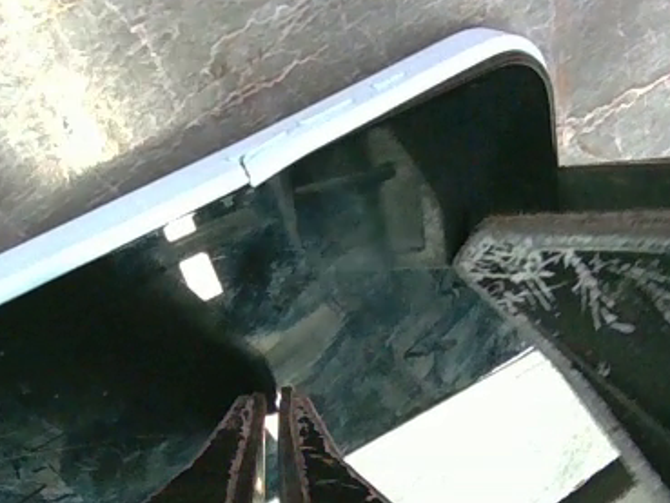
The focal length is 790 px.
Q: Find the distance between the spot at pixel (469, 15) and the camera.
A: Roughly 0.160 m
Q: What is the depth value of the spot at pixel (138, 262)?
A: Roughly 0.128 m
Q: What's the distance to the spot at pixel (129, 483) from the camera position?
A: Roughly 0.143 m
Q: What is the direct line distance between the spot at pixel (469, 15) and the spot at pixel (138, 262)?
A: Roughly 0.082 m
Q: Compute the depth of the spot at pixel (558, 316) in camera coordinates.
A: Roughly 0.148 m
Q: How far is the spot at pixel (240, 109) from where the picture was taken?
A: Roughly 0.138 m
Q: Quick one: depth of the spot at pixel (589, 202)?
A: Roughly 0.170 m
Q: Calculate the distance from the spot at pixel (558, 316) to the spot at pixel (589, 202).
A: Roughly 0.033 m
